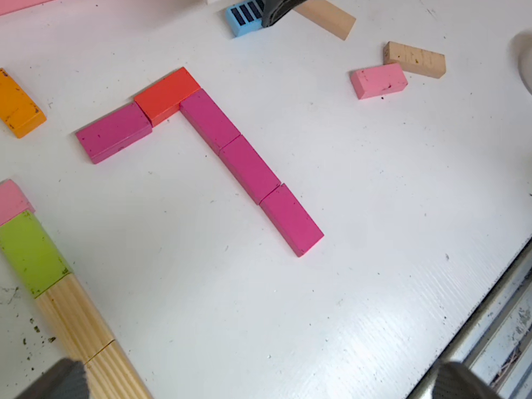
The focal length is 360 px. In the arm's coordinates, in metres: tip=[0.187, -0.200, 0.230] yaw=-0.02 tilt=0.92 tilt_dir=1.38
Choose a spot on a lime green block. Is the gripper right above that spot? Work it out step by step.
Lime green block: pixel (35, 259)
Spot straight below the gripper: (205, 361)
Offset right in the picture ≈ -0.133 m
Offset up in the picture ≈ 0.066 m
Picture right, in the arm's axes = (cos(yaw), sin(yaw)) = (cos(-0.02), sin(-0.02)) = (1.000, -0.020)
Picture up, in the arm's axes = (-sin(yaw), cos(yaw)) = (0.020, 1.000)
Move = offset right × picture right + offset up × picture up = -0.133 × (1.000, -0.020) + 0.066 × (0.020, 1.000) = (-0.132, 0.069) m
Goal = tip + move = (0.187, -0.200) + (-0.132, 0.069) = (0.055, -0.131) m
Distance to move = √((-0.132)² + 0.069²) = 0.149 m
Lined up (within 0.02 m)? 0.149 ≥ 0.02, so no
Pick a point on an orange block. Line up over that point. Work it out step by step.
Orange block: pixel (0, 91)
Spot straight below the gripper: (205, 361)
Offset right in the picture ≈ -0.191 m
Offset up in the picture ≈ 0.199 m
Picture right, in the arm's axes = (cos(yaw), sin(yaw)) = (cos(-0.02), sin(-0.02)) = (1.000, -0.020)
Picture up, in the arm's axes = (-sin(yaw), cos(yaw)) = (0.020, 1.000)
Move = offset right × picture right + offset up × picture up = -0.191 × (1.000, -0.020) + 0.199 × (0.020, 1.000) = (-0.187, 0.203) m
Goal = tip + move = (0.187, -0.200) + (-0.187, 0.203) = (0.000, 0.003) m
Distance to move = √((-0.187)² + 0.203²) = 0.276 m
Already lined up (within 0.02 m)? 0.276 ≥ 0.02, so no
